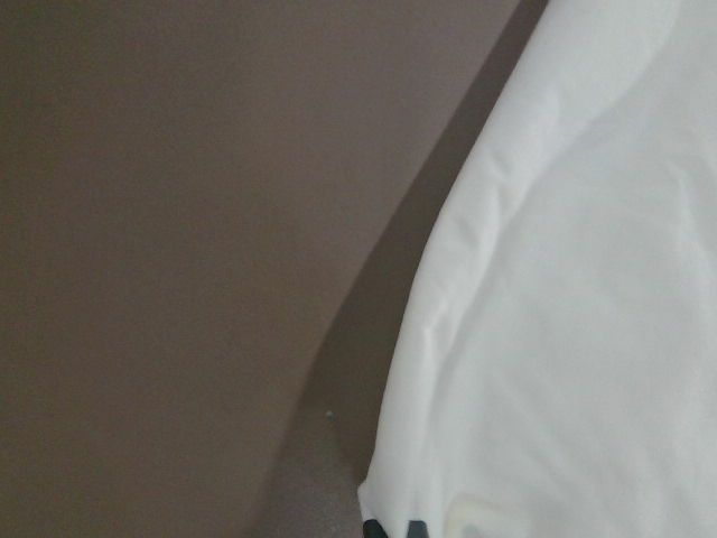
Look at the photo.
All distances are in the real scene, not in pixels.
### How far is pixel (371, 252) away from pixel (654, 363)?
roughly 0.114 meters

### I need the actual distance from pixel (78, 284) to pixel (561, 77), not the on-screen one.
roughly 0.182 meters

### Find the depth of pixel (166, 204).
roughly 0.174 meters

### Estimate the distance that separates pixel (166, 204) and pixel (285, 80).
roughly 0.059 meters

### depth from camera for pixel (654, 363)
roughly 0.194 meters

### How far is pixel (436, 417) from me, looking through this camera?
roughly 0.171 meters

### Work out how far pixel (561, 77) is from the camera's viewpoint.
roughly 0.189 meters

